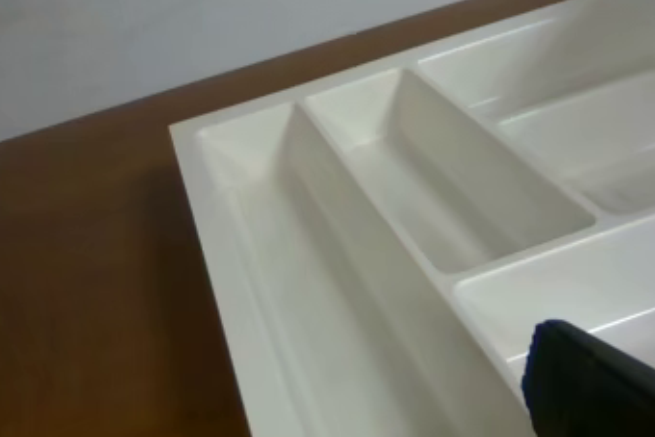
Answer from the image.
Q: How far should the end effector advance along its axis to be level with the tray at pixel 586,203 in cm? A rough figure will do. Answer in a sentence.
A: The approach-axis offset between the TCP and the tray at pixel 586,203 is 17 centimetres.
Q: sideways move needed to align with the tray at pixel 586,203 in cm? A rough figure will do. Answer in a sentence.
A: To line the gripper up with the tray at pixel 586,203, it needs to move 16 centimetres to the right.
